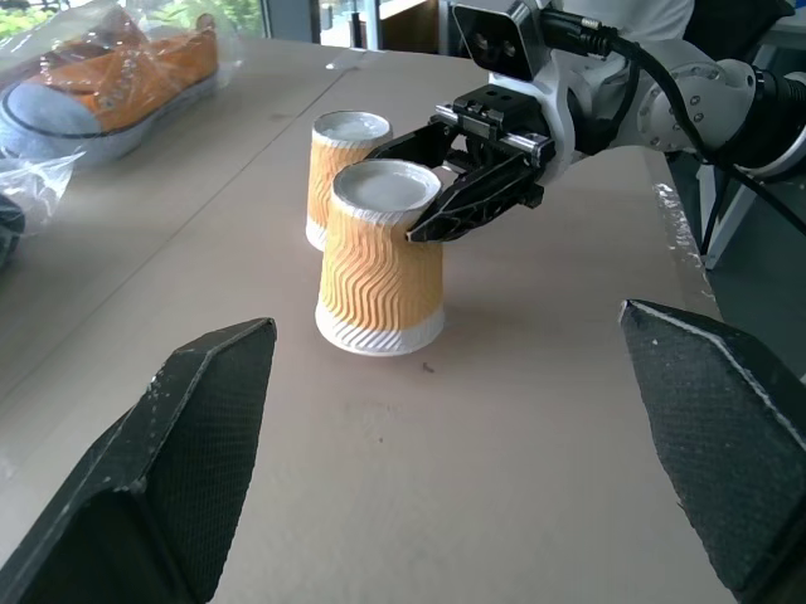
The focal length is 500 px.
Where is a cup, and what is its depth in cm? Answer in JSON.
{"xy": [379, 308], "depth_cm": 26.7}
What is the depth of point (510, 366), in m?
0.283
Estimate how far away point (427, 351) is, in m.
0.290
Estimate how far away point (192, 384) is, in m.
0.067
